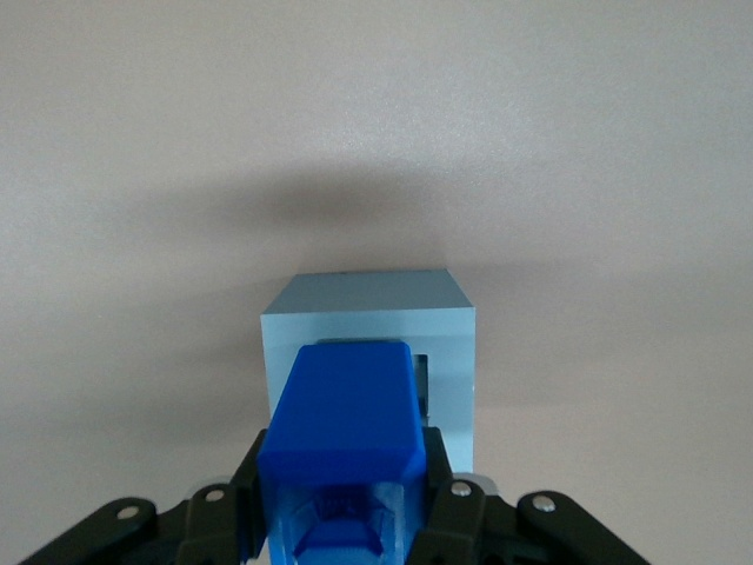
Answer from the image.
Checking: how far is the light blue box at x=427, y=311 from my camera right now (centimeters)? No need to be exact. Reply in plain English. The light blue box at x=427, y=311 sits about 19 centimetres away.
